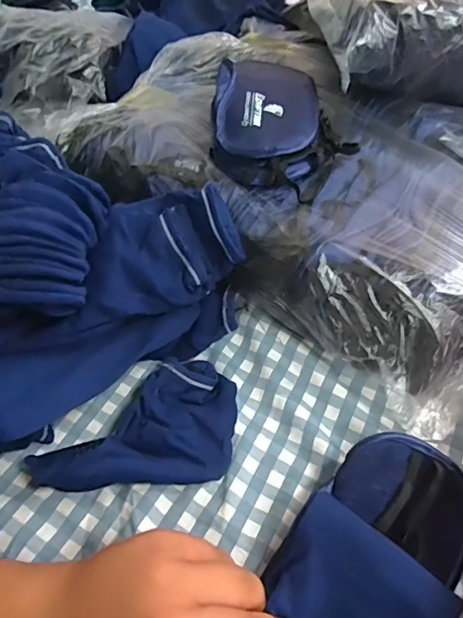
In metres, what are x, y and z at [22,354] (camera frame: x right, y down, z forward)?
(-0.143, 0.031, 0.327)

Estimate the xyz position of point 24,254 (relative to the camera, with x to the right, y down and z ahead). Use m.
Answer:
(-0.121, -0.032, 0.279)

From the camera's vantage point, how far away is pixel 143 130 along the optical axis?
0.441m

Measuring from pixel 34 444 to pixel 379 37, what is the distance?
423 millimetres

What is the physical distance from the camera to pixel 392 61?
1.391ft

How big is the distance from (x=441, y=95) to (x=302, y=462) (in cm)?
36.5

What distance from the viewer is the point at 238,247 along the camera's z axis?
377 mm

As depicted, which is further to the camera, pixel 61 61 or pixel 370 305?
pixel 61 61

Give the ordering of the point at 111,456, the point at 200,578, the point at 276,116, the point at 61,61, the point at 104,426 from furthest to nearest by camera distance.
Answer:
1. the point at 61,61
2. the point at 276,116
3. the point at 104,426
4. the point at 111,456
5. the point at 200,578

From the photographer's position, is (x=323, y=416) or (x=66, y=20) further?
(x=66, y=20)

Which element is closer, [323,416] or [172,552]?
[172,552]

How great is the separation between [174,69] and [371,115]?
217 mm

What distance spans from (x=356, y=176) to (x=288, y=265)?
106mm

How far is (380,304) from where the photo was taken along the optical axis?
0.337 meters

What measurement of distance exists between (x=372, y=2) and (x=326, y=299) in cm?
26.2

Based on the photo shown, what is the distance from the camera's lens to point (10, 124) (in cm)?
38.2

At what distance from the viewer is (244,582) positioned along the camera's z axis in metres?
0.233

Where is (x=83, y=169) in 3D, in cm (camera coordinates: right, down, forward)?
(-14.3, -13.5, 46.2)

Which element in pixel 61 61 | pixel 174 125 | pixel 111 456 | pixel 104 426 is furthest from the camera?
pixel 61 61

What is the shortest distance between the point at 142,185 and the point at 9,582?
0.316m

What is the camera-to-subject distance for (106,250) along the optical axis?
35.9cm

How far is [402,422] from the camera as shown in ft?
1.082

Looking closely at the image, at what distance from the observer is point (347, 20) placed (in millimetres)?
433
